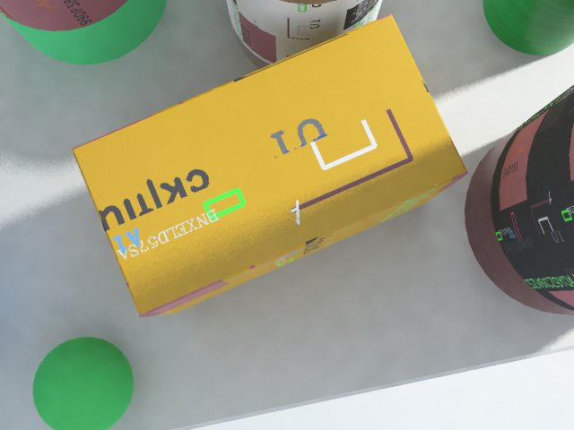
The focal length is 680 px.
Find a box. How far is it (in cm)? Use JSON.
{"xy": [268, 167], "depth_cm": 23.5}
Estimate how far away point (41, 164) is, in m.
0.311
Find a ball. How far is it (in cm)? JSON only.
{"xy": [83, 385], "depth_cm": 26.0}
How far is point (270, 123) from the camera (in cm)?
23.7
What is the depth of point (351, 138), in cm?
23.6
